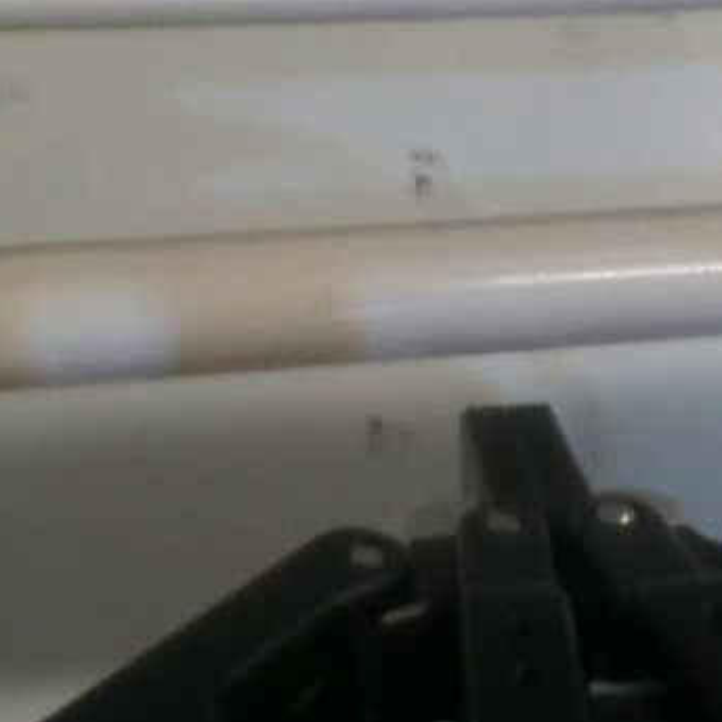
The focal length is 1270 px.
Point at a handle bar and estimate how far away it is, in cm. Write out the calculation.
Location: (240, 311)
Endpoints: (275, 238), (285, 365)
Size in pixels = √((285 - 275)² + (365 - 238)²) = 127 px
True size ≈ 1.8 cm
Distance from the camera = focal length × true size / size in pixels = 1270 × 1.8 / 127 = 18.0 cm
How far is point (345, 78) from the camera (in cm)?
36.5
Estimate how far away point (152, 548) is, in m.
0.293
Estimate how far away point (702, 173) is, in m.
0.364
